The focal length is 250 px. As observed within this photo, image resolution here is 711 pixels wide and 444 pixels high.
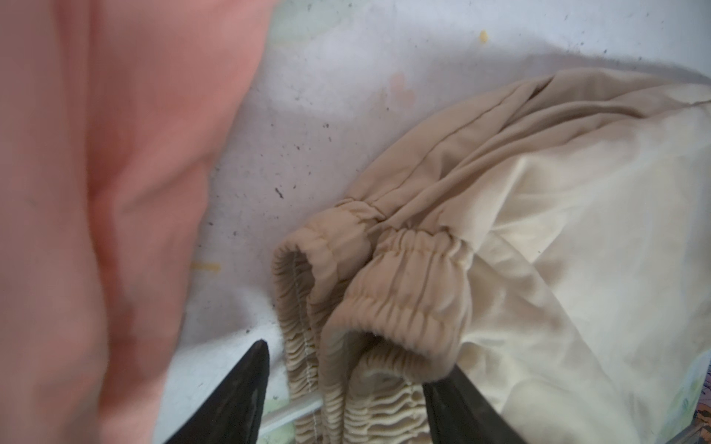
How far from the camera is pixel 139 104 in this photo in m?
0.071

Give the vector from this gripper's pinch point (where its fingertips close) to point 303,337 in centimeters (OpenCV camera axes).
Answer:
(-1.8, -0.1, 1.4)

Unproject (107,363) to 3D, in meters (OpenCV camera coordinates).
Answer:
(-0.077, 0.045, 0.080)

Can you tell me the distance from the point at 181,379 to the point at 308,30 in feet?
0.454

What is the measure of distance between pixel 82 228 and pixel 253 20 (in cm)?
7.5

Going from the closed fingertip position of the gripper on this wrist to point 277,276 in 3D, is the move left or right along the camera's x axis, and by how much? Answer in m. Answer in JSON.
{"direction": "left", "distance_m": 0.026}

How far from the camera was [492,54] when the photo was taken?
5.31 inches

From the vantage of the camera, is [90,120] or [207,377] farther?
[207,377]

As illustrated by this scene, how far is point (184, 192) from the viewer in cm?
8.0

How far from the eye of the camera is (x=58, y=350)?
0.211 ft

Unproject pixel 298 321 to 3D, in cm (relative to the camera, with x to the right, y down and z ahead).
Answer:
(-2.0, 4.2, 10.5)

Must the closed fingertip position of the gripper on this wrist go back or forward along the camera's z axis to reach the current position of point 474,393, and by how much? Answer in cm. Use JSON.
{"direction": "back", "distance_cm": 2.6}

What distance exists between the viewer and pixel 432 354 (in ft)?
0.207

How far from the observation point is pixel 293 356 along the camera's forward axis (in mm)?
108

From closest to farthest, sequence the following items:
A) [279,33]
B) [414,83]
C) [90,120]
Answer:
[90,120] → [279,33] → [414,83]

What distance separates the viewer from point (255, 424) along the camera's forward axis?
82mm

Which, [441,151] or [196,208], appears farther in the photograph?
[441,151]

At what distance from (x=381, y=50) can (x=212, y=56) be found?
0.070 m

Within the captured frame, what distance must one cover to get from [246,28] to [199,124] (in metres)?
0.033

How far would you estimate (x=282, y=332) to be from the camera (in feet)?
0.369

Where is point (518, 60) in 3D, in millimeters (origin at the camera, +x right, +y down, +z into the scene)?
(99, -82, 143)

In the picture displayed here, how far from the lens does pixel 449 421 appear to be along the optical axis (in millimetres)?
76

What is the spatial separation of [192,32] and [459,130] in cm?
10.9

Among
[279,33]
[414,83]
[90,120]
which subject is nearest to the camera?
[90,120]

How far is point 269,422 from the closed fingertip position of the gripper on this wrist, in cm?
4.7

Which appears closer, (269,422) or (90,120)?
(90,120)

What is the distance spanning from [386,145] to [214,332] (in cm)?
10.6
